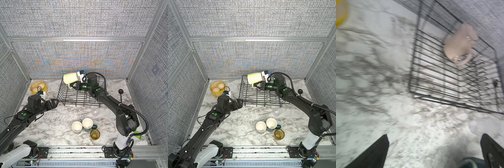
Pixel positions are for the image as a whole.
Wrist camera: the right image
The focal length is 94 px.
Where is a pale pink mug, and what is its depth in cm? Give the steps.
Position in the image: (460, 43)
Edges: (453, 34), (472, 57)
Size in the image = sqrt((472 - 453)^2 + (57 - 34)^2) = 30 px
Physical size: about 11.0 cm
Depth = focal length * physical size / size in the image = 94 * 11.0 / 30 = 34.5 cm
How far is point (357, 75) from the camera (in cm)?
23.4
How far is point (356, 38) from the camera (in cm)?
25.6
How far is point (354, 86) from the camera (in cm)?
22.6
